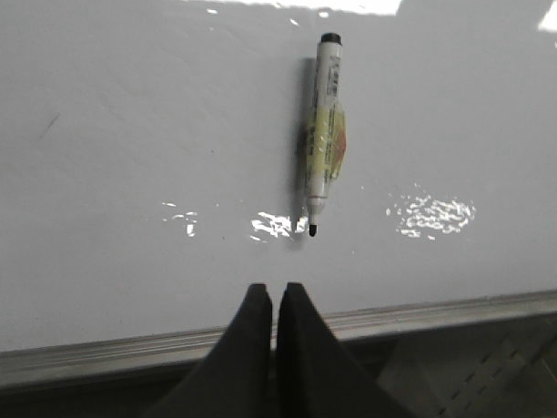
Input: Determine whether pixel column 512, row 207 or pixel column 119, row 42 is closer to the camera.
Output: Pixel column 119, row 42.
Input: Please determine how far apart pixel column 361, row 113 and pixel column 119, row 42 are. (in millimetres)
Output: 160 mm.
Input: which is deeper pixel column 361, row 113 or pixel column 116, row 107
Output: Pixel column 361, row 113.
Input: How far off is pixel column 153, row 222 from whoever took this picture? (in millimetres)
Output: 259 mm.
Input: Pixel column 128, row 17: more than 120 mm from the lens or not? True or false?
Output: True.
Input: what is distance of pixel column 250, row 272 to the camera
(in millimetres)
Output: 273 mm.
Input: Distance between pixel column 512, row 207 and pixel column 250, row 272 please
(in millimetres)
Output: 203 mm.
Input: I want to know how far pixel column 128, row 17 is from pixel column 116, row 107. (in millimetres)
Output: 53 mm.
